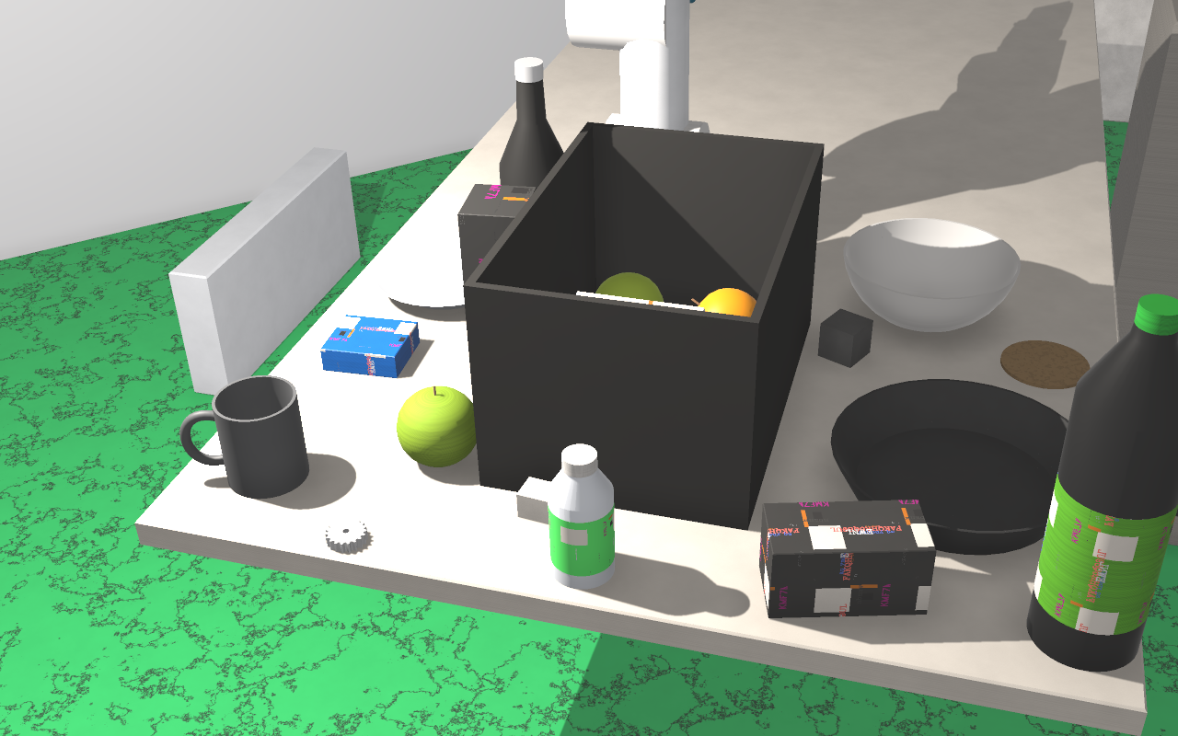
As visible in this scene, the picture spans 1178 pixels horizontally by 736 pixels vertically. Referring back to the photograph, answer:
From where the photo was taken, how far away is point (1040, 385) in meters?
1.392

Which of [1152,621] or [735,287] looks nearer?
[735,287]

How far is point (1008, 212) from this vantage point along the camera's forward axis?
174.1 cm

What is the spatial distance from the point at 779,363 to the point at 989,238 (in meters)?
0.411

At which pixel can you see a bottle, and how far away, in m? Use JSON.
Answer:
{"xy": [1112, 500], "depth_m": 0.966}

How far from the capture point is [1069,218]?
5.647 ft

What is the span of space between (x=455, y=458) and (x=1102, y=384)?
0.599m

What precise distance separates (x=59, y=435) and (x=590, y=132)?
67.01 inches

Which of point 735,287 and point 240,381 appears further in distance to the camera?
point 735,287

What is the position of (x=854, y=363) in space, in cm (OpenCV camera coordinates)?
(28.8, -0.4, 143.8)

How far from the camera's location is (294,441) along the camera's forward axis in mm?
1257

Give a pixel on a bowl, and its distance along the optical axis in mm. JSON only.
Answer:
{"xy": [929, 271], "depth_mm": 1571}

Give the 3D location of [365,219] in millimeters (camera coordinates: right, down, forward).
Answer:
(-590, -393, 3506)

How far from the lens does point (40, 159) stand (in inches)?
129.49

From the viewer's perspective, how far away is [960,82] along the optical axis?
2136mm

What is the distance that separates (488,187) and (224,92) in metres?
2.294

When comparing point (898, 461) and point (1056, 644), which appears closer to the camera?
point (1056, 644)

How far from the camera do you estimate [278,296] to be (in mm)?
2937

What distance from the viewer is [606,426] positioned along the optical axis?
1.192 m
